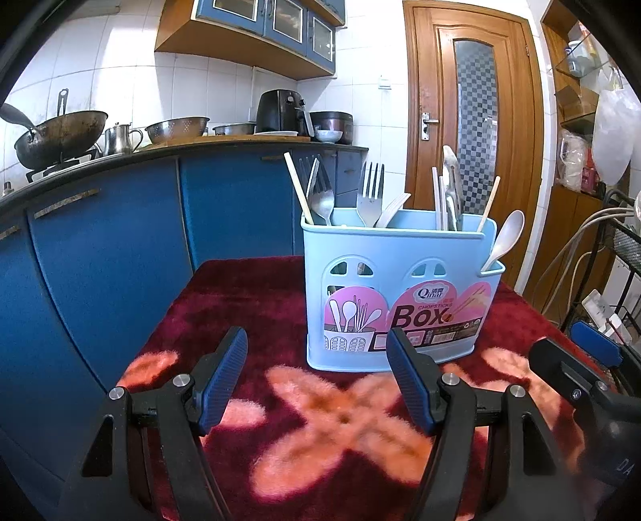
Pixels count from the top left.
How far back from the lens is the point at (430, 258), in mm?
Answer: 172 mm
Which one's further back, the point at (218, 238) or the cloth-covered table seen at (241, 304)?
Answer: the point at (218, 238)
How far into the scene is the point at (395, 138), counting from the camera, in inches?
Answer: 53.0 in
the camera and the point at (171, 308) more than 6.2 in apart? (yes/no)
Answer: yes
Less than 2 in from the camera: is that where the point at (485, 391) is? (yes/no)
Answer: no
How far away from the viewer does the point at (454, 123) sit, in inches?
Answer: 44.3 in
